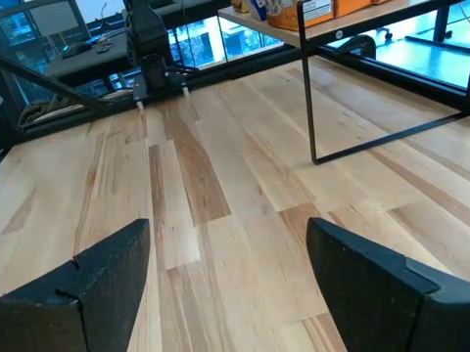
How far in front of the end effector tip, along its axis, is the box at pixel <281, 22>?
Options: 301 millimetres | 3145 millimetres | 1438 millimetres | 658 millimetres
301 millimetres
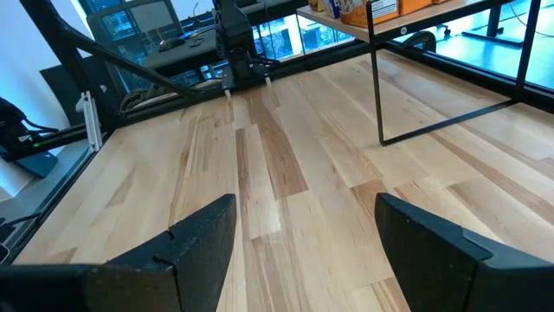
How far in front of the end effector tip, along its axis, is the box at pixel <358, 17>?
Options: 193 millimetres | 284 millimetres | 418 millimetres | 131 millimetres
284 millimetres
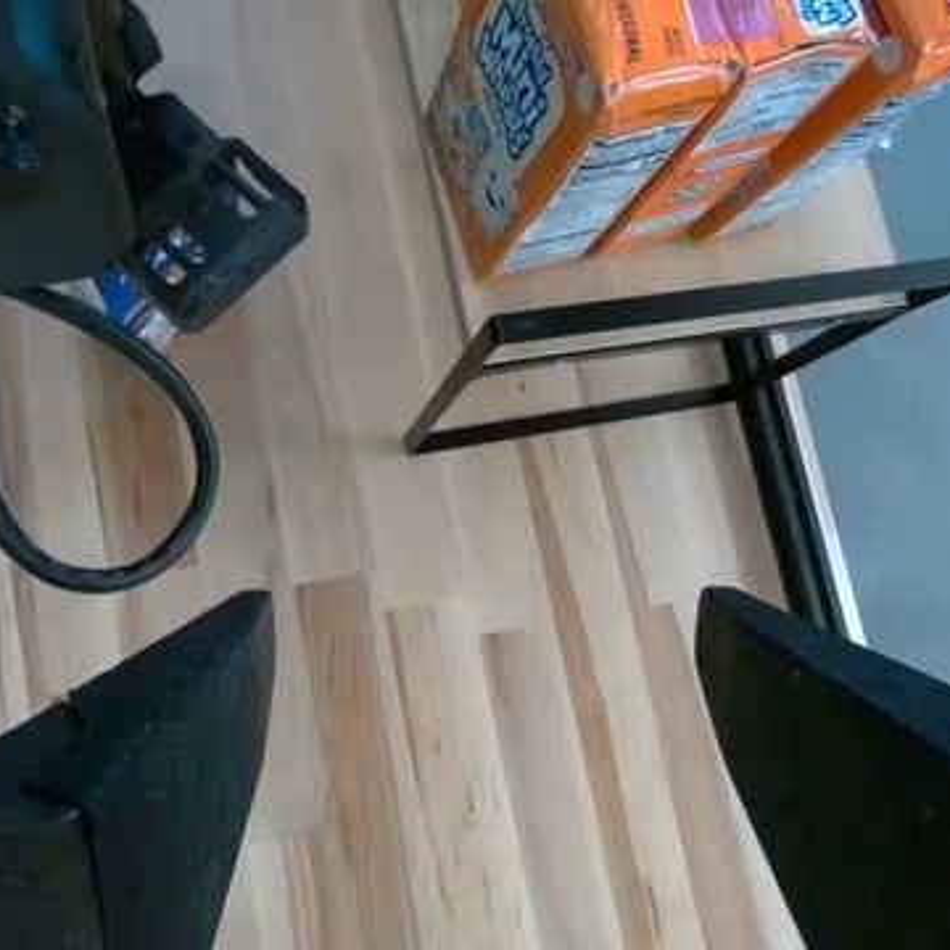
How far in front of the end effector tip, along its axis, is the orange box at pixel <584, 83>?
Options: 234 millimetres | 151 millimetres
151 millimetres
